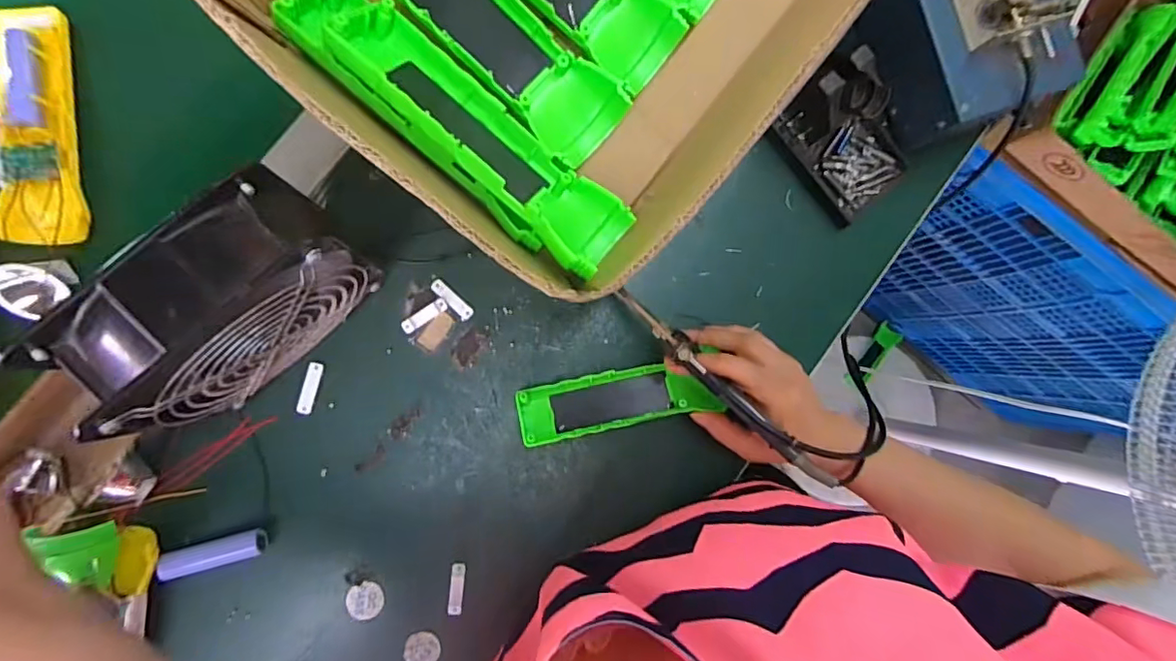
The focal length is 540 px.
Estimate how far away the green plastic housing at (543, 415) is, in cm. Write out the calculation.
Opposite edges: (520, 435), (715, 397)
Physical span: about 15.0 cm
Apparent span = sqrt((715 - 520)^2 + (435 - 397)^2) = 199 px
Distance = focal length * physical span / apparent span = 540 * 15.0 / 199 = 40.7 cm
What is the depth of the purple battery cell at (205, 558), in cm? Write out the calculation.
Opposite edges: (155, 571), (268, 539)
Physical span: about 8.3 cm
Apparent span = sqrt((268 - 155)^2 + (571 - 539)^2) = 117 px
Distance = focal length * physical span / apparent span = 540 * 8.3 / 117 = 38.3 cm
